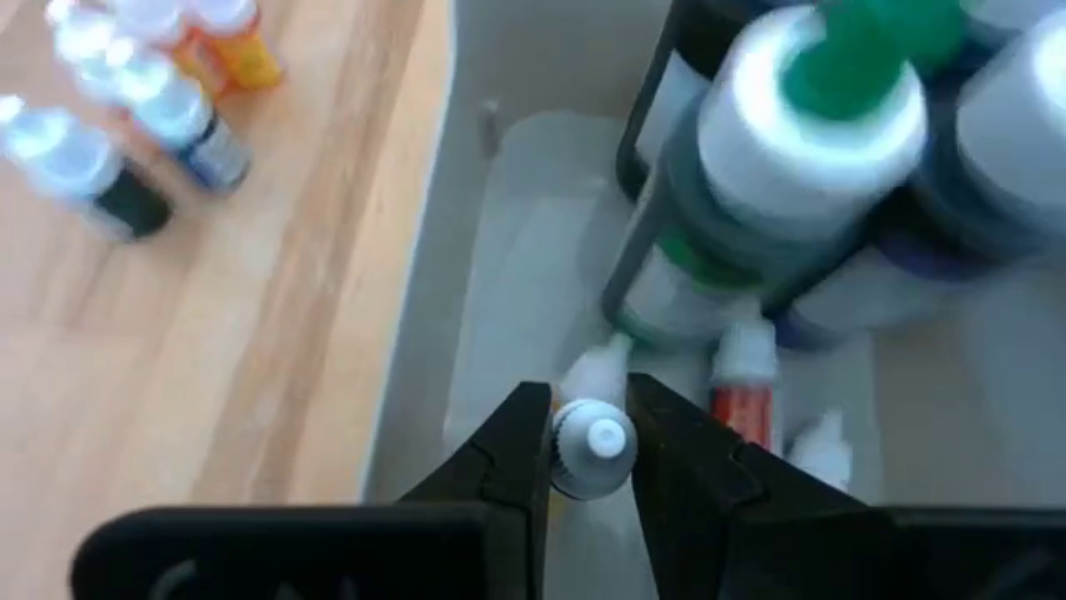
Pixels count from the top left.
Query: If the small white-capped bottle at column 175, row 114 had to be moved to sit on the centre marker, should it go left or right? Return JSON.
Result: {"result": "right"}
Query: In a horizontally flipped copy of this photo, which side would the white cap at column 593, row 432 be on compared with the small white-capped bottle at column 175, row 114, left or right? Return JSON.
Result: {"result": "left"}
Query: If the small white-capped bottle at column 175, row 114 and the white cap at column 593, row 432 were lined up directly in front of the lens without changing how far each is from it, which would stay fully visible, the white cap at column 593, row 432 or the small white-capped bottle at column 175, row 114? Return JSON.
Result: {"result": "the white cap"}
